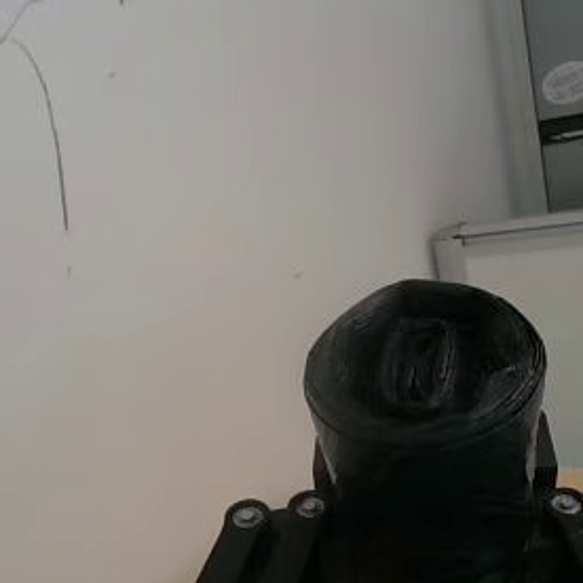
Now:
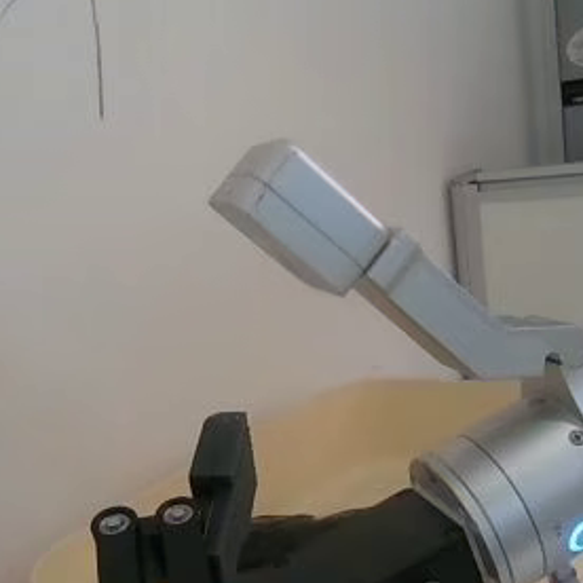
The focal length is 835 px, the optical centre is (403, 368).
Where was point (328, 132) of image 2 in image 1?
[306, 205]
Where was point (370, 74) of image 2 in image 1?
[346, 139]
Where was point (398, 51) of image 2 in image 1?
[372, 110]
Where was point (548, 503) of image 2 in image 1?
out of view
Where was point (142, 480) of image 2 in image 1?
out of view
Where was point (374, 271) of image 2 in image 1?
moved
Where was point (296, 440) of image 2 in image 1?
hidden
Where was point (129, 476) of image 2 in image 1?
out of view
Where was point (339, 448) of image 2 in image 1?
hidden
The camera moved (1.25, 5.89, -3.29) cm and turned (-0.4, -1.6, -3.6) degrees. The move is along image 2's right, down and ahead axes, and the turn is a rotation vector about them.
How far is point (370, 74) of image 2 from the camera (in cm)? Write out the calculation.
In image 1: (346, 139)
Lens distortion: small
Without the rotation = (346, 139) rotated by (0.4, 1.6, 3.6) degrees = (384, 131)
Shift in y = 131 - 74 = 57 px
Pixels from centre = 131 - 368 = -237 px
Depth = (focal length * move down - pixels from centre * move ahead) / shift = (835 * 5.89 - (-237) * (-3.29)) / 57 = (4918.15 - 779.73) / 57 = 4138.42 / 57 = 72.6 cm
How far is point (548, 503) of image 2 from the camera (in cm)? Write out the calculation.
In image 1: out of view, so can't triangulate
Depth ~ 27.7 cm
